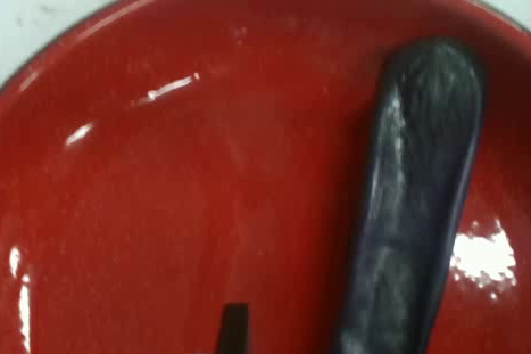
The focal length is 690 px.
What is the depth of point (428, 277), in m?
0.212
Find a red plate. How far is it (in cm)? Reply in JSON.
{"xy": [148, 246], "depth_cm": 26.0}
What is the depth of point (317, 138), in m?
0.270
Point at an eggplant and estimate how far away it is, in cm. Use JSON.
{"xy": [415, 212], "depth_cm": 21.6}
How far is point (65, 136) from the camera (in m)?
0.264
